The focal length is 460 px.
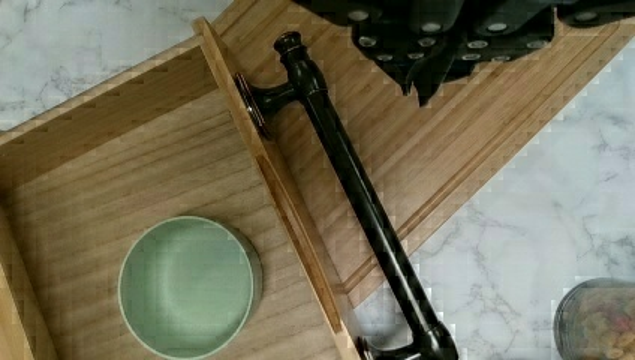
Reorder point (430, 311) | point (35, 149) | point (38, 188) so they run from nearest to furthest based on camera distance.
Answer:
point (430, 311)
point (35, 149)
point (38, 188)

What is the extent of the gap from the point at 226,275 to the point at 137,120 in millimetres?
162

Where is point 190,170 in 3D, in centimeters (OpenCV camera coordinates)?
(-12.3, -0.5, 42.6)

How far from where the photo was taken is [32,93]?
1.584 feet

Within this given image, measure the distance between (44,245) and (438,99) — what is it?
390mm

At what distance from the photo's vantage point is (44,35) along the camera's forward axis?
0.49m

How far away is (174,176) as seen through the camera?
1.402 ft

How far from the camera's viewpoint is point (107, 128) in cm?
40.8

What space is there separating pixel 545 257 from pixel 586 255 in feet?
0.12

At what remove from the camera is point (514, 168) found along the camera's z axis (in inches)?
16.96

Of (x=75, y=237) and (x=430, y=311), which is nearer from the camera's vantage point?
(x=430, y=311)

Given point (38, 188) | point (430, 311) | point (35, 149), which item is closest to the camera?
point (430, 311)

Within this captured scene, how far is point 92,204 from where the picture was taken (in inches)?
16.96

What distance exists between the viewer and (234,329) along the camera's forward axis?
15.26 inches

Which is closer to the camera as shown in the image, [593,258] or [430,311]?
[430,311]

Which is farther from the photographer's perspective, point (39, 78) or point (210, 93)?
point (39, 78)

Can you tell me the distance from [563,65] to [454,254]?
0.20 meters

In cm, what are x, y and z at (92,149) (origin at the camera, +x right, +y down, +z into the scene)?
(-21.7, -2.4, 43.3)

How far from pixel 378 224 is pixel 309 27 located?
0.697ft

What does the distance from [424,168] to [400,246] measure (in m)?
0.10

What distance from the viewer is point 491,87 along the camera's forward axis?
0.43m

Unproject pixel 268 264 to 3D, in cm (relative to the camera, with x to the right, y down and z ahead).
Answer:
(-4.9, 7.9, 41.0)

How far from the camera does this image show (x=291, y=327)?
404 millimetres
